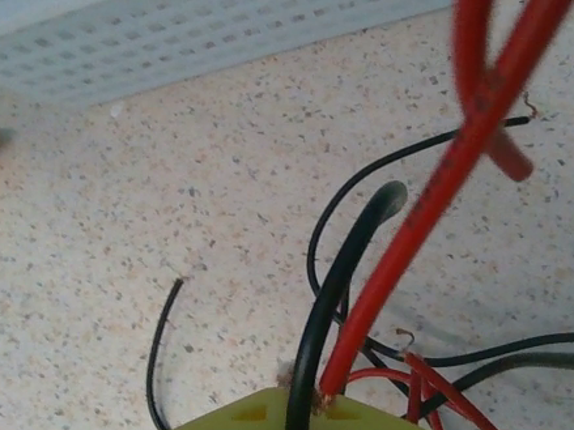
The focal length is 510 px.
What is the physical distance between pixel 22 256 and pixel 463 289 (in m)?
0.219

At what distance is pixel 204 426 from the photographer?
0.075 metres

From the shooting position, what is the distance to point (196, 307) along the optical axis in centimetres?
22.9

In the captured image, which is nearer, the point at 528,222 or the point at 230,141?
the point at 528,222

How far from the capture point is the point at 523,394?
0.594ft

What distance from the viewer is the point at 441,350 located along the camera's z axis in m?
0.194

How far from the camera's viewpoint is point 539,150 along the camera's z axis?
0.206 meters

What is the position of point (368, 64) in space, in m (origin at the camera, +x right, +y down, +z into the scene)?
(0.038, -0.071, 0.242)

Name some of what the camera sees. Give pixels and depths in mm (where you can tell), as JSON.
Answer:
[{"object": "black cable", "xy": [348, 262]}, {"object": "pale basket", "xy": [196, 26], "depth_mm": 209}]

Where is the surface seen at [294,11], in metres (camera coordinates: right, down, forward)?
(0.003, -0.083, 0.210)

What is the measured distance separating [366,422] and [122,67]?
0.674 feet

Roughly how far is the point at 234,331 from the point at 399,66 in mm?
142

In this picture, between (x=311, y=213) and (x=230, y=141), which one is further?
(x=230, y=141)

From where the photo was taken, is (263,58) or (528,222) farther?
(263,58)

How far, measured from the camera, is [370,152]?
228 mm

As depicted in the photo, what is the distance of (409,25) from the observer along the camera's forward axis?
242mm

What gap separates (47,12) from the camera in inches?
6.41

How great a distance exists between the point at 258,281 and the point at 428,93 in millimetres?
113
